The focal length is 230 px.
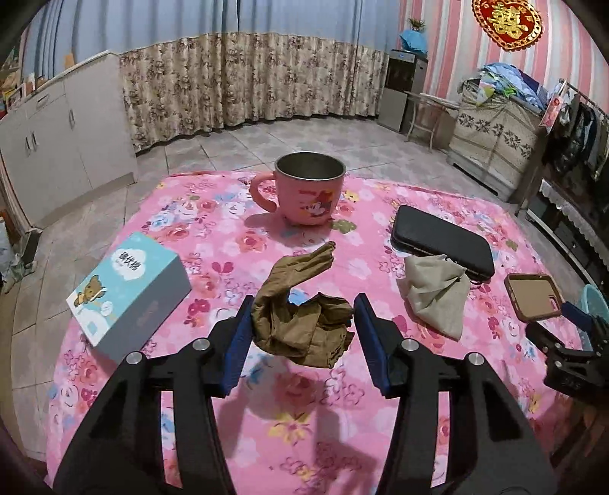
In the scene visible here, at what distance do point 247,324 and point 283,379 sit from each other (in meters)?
0.088

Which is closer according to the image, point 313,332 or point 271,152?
point 313,332

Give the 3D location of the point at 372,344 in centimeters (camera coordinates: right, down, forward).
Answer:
(2.5, 3.8, 8.0)

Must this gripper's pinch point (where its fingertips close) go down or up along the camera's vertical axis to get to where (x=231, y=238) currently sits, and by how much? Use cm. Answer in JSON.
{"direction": "up", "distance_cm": 3.9}

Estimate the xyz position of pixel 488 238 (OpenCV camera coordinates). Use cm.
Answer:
(30.0, -0.7, 29.7)

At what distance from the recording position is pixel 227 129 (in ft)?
6.494

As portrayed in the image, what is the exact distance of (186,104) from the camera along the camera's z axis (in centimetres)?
158.4

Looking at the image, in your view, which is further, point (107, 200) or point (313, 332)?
point (107, 200)

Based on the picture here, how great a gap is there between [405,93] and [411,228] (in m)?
2.646

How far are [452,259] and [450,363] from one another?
0.222 m

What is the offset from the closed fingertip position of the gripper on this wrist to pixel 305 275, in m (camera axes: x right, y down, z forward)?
(0.001, -0.018, -0.013)

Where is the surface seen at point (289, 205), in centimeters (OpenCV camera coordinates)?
(-1.6, -4.0, 25.3)

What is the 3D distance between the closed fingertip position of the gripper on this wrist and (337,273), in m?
0.108

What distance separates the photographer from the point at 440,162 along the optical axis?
185.7cm

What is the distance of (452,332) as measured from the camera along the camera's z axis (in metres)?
0.180

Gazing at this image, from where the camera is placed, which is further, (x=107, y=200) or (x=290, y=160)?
(x=107, y=200)

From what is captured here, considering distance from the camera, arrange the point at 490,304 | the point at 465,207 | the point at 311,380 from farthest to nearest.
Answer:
the point at 465,207 > the point at 490,304 > the point at 311,380

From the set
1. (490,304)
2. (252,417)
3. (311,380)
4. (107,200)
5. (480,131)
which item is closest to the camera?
(252,417)

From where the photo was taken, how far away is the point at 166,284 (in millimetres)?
169

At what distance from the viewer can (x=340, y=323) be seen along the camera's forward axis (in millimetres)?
115

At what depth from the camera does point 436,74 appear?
6.122 feet

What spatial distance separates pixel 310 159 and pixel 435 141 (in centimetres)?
258.1

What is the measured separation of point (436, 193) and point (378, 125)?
8.459 feet

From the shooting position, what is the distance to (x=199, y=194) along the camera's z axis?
0.319 m

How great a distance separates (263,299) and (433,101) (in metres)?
2.599

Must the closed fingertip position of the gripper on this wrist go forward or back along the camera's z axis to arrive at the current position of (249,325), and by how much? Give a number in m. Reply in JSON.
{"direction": "back", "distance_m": 0.031}

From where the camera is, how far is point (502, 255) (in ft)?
0.882
